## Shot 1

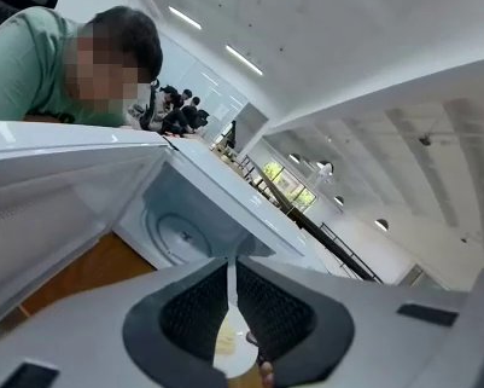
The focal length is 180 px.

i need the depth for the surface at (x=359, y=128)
That's 3.8 m.
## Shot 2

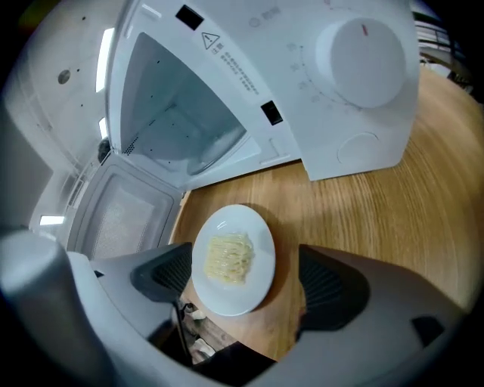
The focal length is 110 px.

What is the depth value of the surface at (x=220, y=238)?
Estimated at 0.2 m.
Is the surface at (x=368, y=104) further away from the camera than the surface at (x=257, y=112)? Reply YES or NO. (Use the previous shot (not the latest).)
NO.
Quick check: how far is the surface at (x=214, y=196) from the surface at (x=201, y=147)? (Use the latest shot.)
I'd say 0.2 m.
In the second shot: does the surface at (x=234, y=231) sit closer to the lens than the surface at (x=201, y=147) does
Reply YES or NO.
YES.
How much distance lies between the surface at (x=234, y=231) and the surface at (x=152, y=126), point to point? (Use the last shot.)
Roughly 0.4 m in a straight line.
